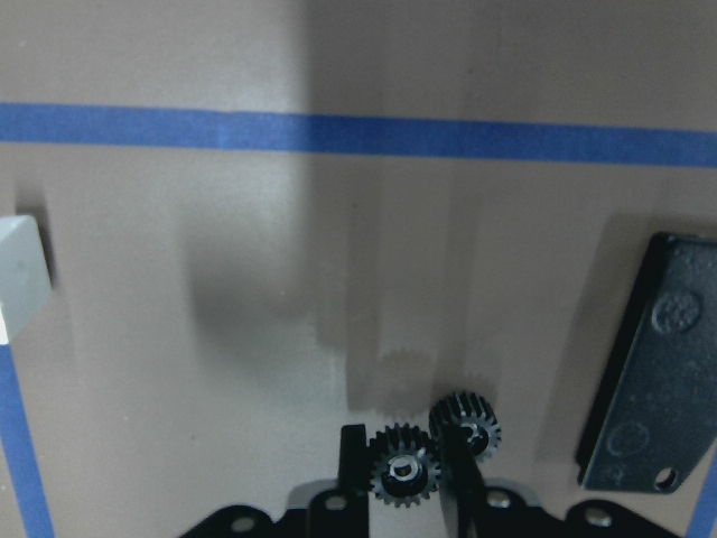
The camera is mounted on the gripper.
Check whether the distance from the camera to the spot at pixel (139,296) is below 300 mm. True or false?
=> True
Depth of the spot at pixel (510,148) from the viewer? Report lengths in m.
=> About 0.141 m
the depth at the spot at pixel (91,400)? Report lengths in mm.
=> About 164 mm
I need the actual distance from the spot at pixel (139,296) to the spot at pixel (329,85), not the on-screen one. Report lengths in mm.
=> About 81 mm
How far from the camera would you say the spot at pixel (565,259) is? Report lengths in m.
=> About 0.154 m
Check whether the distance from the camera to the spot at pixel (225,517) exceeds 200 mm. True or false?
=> False
